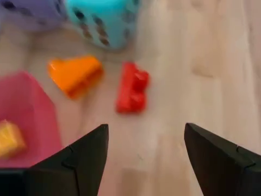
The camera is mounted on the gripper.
1. How much distance separates the camera from the orange wedge at (74, 74)?
23.5 cm
2. How much distance separates the camera from point (106, 95)?
25.5 cm
3. How much distance separates the camera from point (158, 55)?
27.5 cm
4. How much distance separates the camera from point (99, 35)?
24.3 cm
5. How much distance separates the camera from point (96, 35)?
24.9 cm
6. How much distance separates the camera from point (56, 126)?
23.6 cm
